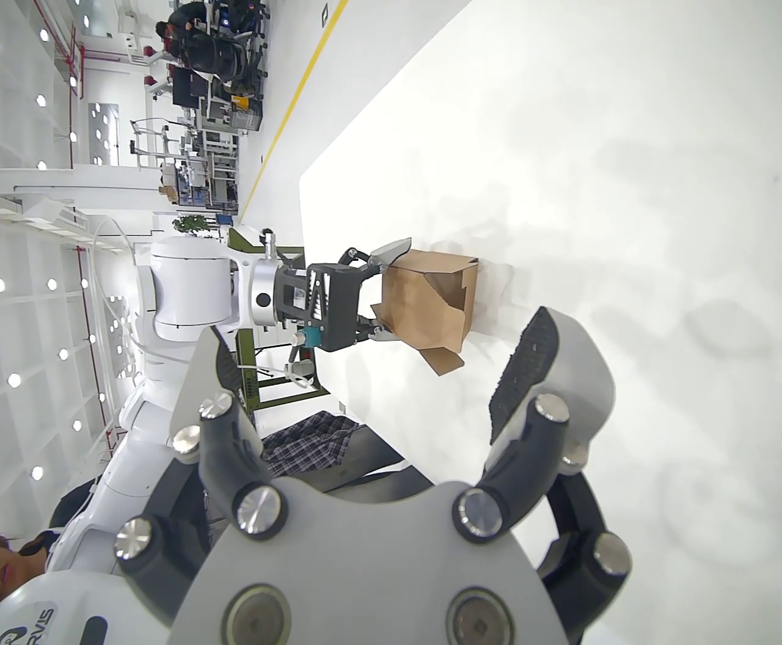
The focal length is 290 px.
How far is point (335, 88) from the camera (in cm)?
193.2
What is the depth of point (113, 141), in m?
4.847
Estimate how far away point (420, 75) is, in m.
0.347
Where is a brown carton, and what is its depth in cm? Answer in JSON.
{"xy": [427, 303], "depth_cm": 28.5}
